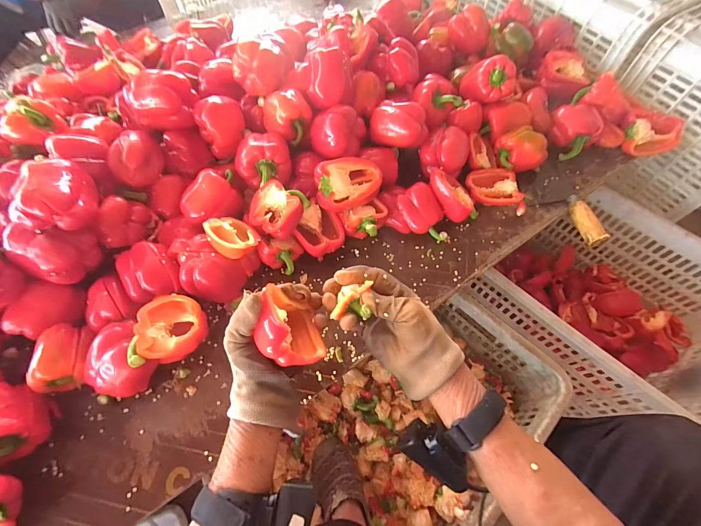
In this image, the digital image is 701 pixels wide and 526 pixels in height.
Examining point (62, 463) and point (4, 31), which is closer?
point (62, 463)

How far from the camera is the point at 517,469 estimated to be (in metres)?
0.27

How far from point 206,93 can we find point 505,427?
2.360 feet

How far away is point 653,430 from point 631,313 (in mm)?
450

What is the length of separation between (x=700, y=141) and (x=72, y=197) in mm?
1084

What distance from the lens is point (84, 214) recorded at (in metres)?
0.46

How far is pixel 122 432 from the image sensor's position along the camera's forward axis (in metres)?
0.45

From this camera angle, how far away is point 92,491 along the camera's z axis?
1.350ft

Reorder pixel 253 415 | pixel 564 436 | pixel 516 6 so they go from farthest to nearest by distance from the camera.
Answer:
pixel 516 6
pixel 564 436
pixel 253 415

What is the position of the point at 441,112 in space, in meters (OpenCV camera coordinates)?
(0.168, -0.279, 0.592)

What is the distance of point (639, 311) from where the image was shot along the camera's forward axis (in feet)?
2.32

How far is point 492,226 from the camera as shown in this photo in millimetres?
579

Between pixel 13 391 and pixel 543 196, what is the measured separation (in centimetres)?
88.3

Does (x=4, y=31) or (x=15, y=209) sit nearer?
(x=15, y=209)

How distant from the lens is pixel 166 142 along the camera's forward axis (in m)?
0.57

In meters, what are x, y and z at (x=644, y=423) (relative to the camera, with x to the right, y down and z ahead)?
(0.352, 0.192, 0.381)

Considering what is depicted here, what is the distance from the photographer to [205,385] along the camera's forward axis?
47.0 cm

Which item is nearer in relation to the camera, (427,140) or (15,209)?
(15,209)

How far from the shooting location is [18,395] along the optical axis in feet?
1.42

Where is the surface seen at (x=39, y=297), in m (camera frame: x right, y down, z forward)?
(-0.454, 0.050, 0.466)

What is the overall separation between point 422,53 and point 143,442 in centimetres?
85.9

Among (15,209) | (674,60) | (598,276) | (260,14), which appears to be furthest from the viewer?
(260,14)

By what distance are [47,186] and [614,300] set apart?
42.16 inches
